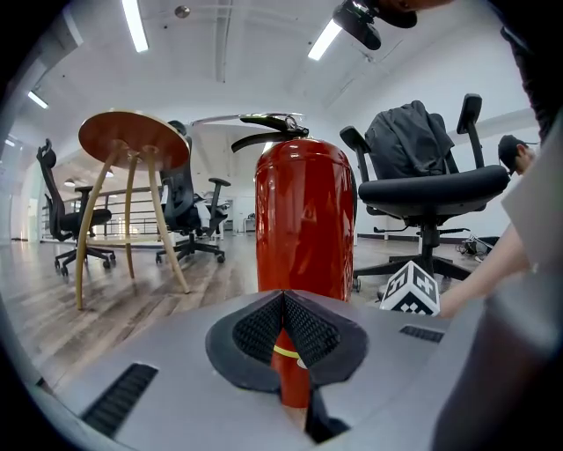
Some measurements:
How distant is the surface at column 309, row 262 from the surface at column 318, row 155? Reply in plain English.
Best guess: 0.106 m.
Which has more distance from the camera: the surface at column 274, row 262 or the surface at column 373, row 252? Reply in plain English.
the surface at column 373, row 252
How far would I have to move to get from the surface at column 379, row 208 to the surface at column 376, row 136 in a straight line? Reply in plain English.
Somewhere around 0.616 m.
